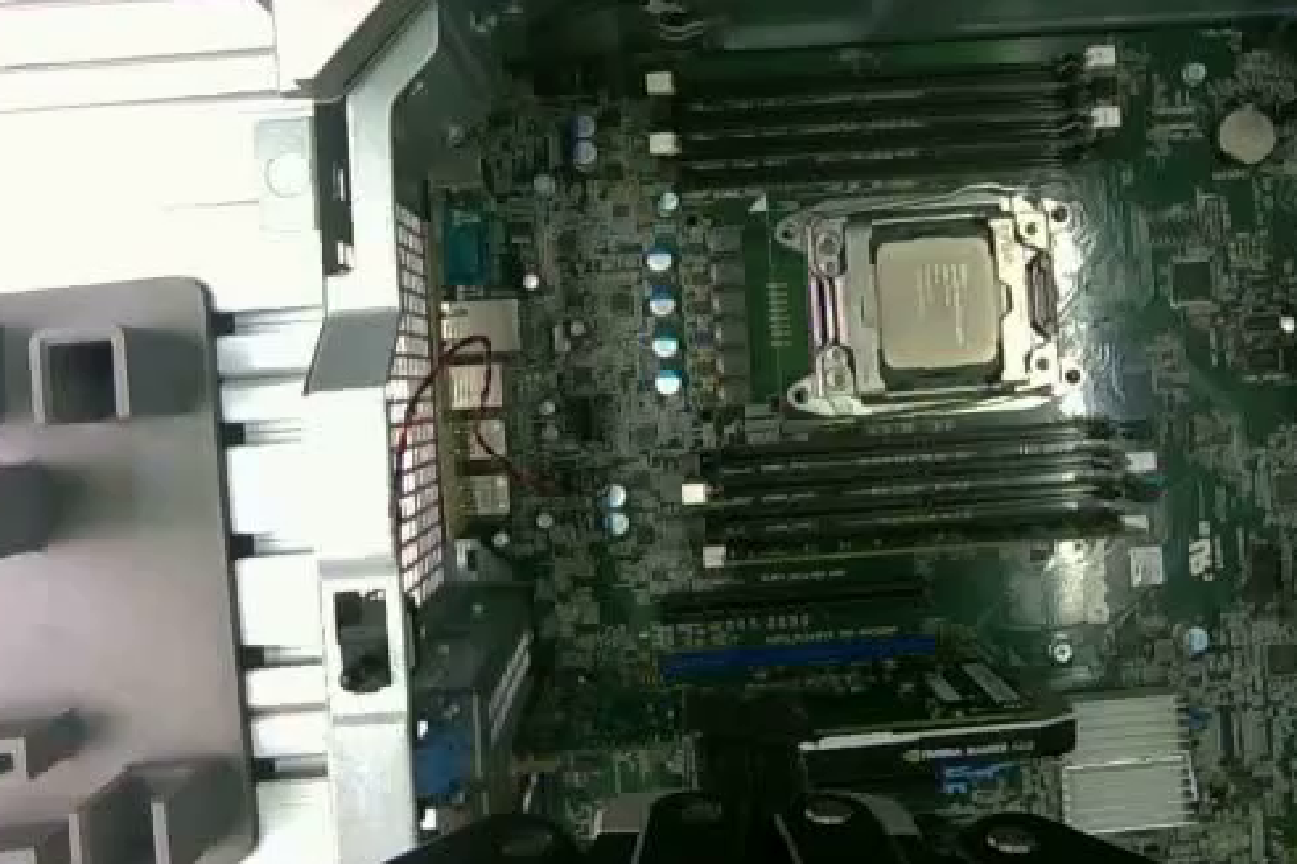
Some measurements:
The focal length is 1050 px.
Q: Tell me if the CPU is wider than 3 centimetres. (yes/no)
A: Yes.
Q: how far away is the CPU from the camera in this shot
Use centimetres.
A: The camera is 35.2 centimetres from the CPU.
